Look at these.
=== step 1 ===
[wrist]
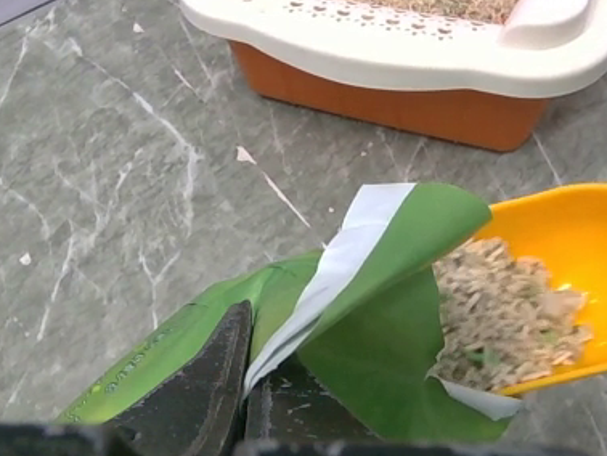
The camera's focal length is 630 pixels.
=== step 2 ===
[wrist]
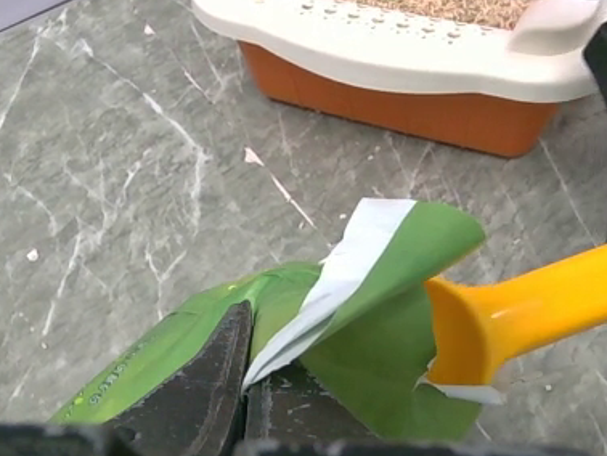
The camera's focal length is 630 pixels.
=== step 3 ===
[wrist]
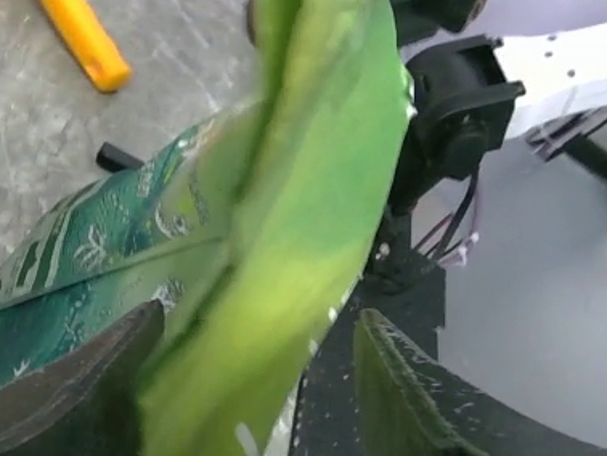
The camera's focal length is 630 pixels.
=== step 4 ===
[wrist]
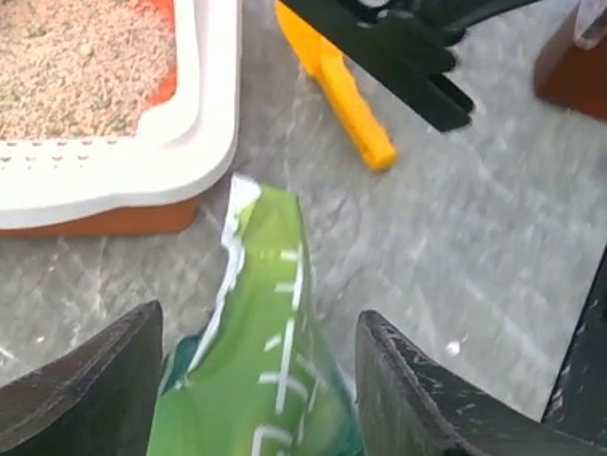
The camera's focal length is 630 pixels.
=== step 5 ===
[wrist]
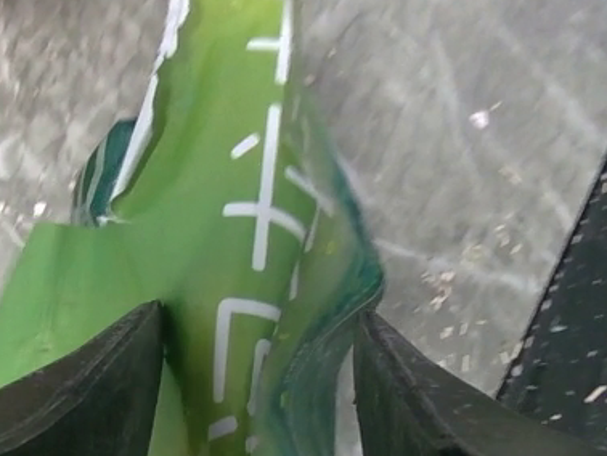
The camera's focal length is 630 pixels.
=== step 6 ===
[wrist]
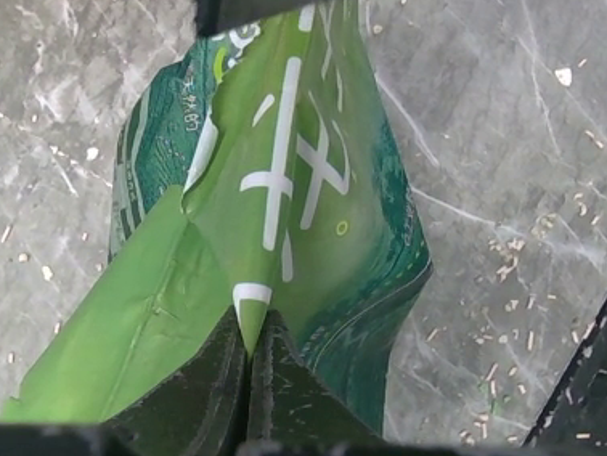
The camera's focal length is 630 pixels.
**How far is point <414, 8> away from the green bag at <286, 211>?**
24.2cm

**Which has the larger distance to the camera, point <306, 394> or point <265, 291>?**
point <265, 291>

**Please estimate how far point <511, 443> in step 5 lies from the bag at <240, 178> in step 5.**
9.1cm

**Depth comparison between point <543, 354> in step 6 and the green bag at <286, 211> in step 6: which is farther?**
point <543, 354> in step 6

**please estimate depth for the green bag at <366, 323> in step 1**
15.2cm

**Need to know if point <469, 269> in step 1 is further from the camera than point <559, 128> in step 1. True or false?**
false

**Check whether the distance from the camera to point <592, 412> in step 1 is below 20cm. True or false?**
false

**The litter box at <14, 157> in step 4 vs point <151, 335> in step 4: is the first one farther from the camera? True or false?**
true

